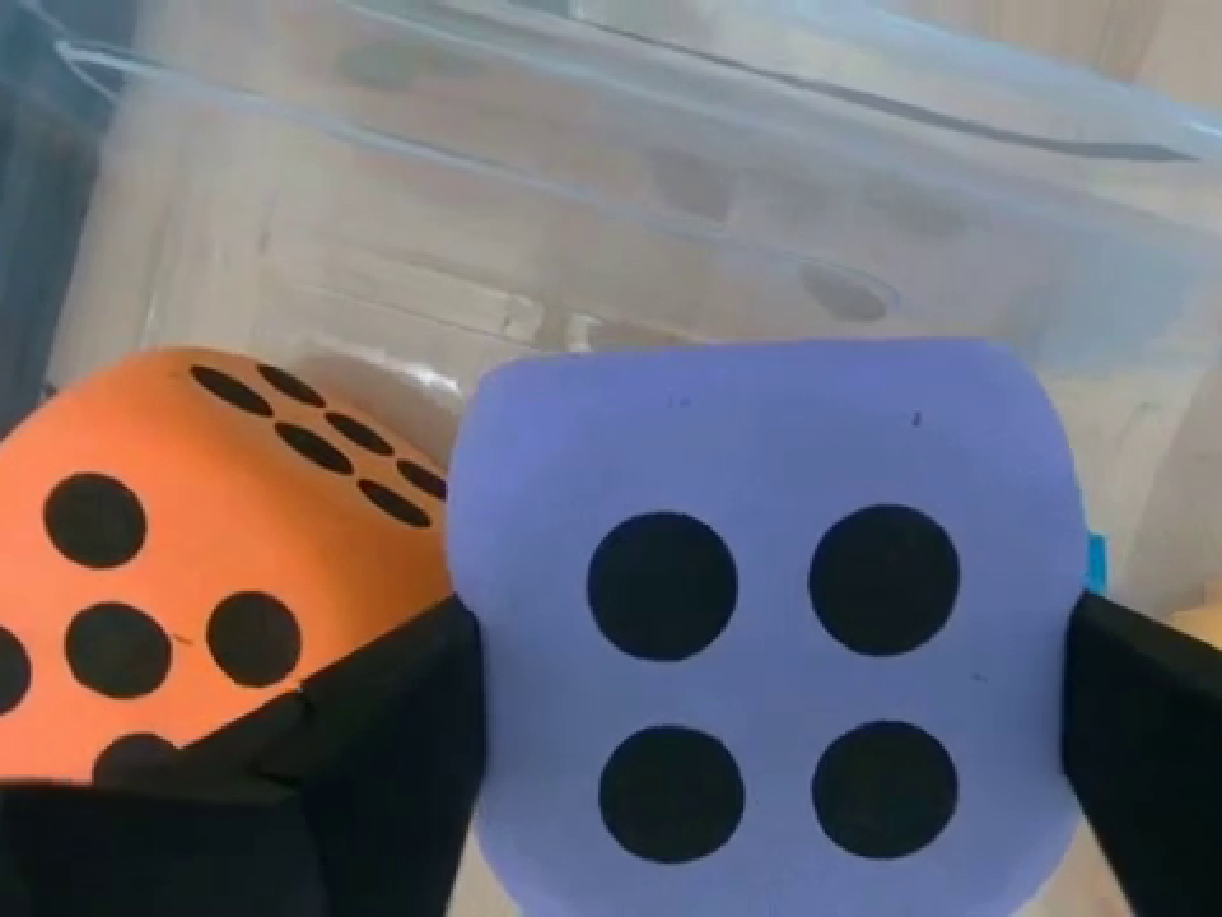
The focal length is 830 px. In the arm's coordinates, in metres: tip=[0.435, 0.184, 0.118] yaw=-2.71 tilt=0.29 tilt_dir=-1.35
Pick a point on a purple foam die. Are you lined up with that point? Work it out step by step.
Purple foam die: at (757, 668)
Where the gripper would land: (765, 610)
Error right in the image ≈ -0.003 m
Error up in the image ≈ -0.003 m
Image right, in the arm's axes = (cos(yaw), sin(yaw)) = (cos(-2.71), sin(-2.71)) = (-0.908, -0.418)
Image up, in the arm's axes = (-sin(yaw), cos(yaw)) = (0.418, -0.908)
Move = error right × image right + error up × image up = -0.003 × (-0.908, -0.418) + (-0.003) × (0.418, -0.908) = (0.001, 0.004) m
Target = tip + move = (0.435, 0.184) + (0.001, 0.004) = (0.436, 0.188) m
Distance to move = √(0.001² + 0.004²) = 0.004 m
Lined up (within 0.02 m)? 0.004 < 0.02, so yes
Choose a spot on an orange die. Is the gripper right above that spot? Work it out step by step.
Orange die: at (148, 599)
Where the gripper would land: (765, 610)
Error right in the image ≈ -0.099 m
Error up in the image ≈ -0.004 m
Image right, in the arm's axes = (cos(yaw), sin(yaw)) = (cos(-2.71), sin(-2.71)) = (-0.908, -0.418)
Image up, in the arm's axes = (-sin(yaw), cos(yaw)) = (0.418, -0.908)
Move = error right × image right + error up × image up = -0.099 × (-0.908, -0.418) + (-0.004) × (0.418, -0.908) = (0.088, 0.045) m
Target = tip + move = (0.435, 0.184) + (0.088, 0.045) = (0.523, 0.229) m
Distance to move = √(0.088² + 0.045²) = 0.099 m
Lined up (within 0.02 m)? 0.099 ≥ 0.02, so no
